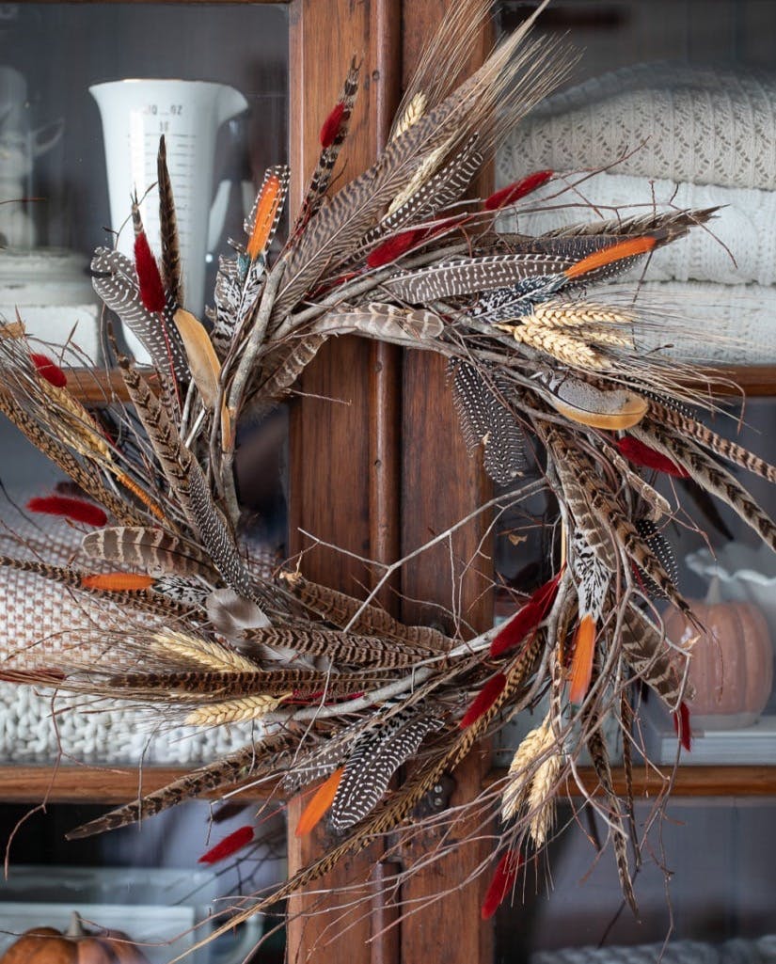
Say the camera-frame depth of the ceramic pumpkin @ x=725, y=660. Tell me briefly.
The ceramic pumpkin @ x=725, y=660 sits about 125.4 cm away.

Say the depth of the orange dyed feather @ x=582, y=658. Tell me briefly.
About 108.0 cm.

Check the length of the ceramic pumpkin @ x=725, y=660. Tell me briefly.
About 11.9 cm.

